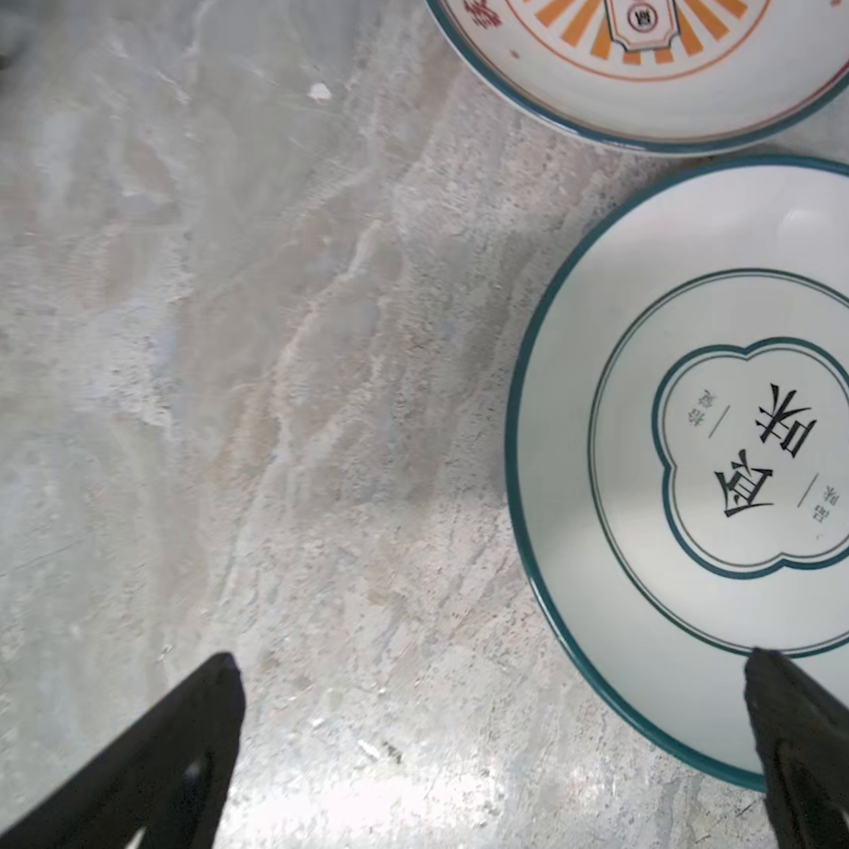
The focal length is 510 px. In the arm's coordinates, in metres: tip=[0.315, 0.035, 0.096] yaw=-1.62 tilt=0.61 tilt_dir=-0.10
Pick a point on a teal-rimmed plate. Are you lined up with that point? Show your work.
Teal-rimmed plate: at (796, 461)
Spot straight below the gripper: (477, 577)
Offset right in the image ≈ 0.118 m
Offset up in the image ≈ 0.039 m
Image right, in the arm's axes = (cos(yaw), sin(yaw)) = (cos(-1.62), sin(-1.62)) = (-0.049, -0.999)
Image up, in the arm's axes = (-sin(yaw), cos(yaw)) = (0.999, -0.049)
Move = offset right × image right + offset up × image up = 0.118 × (-0.049, -0.999) + 0.039 × (0.999, -0.049) = (0.033, -0.120) m
Goal = tip + move = (0.315, 0.035) + (0.033, -0.120) = (0.348, -0.085) m
Distance to move = √(0.033² + (-0.120)²) = 0.124 m
Lined up (within 0.02 m)? 0.124 ≥ 0.02, so no
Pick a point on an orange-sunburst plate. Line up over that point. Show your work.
Orange-sunburst plate: at (655, 31)
Spot straight below the gripper: (477, 577)
Offset right in the image ≈ 0.072 m
Offset up in the image ≈ 0.203 m
Image right, in the arm's axes = (cos(yaw), sin(yaw)) = (cos(-1.62), sin(-1.62)) = (-0.049, -0.999)
Image up, in the arm's axes = (-sin(yaw), cos(yaw)) = (0.999, -0.049)
Move = offset right × image right + offset up × image up = 0.072 × (-0.049, -0.999) + 0.203 × (0.999, -0.049) = (0.199, -0.082) m
Goal = tip + move = (0.315, 0.035) + (0.199, -0.082) = (0.514, -0.047) m
Distance to move = √(0.199² + (-0.082)²) = 0.215 m
Lined up to begin with (within 0.02 m)? 0.215 ≥ 0.02, so no
